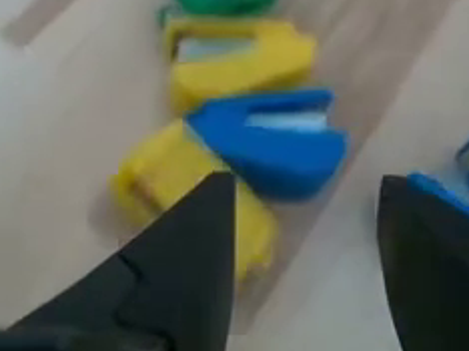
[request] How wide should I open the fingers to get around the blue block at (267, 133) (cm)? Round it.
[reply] 3
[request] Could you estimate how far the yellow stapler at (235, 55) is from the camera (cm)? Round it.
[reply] 17
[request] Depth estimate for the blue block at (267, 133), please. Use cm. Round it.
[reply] 16
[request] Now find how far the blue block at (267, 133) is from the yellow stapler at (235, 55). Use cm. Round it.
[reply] 2
